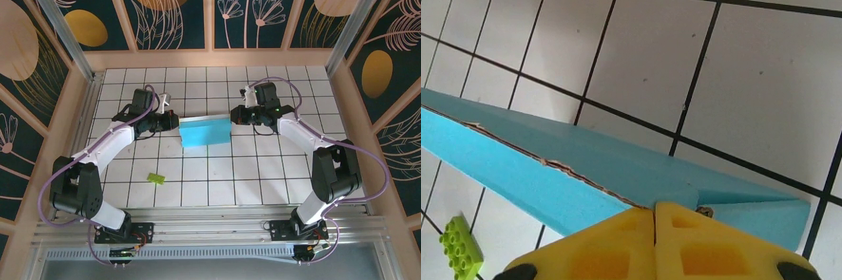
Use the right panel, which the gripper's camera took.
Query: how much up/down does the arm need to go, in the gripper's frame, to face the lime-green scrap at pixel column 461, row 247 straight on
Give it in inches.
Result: down by 9.3
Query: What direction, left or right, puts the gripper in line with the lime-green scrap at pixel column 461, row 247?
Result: left
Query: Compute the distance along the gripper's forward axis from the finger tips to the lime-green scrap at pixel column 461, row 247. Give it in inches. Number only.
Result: 7.5
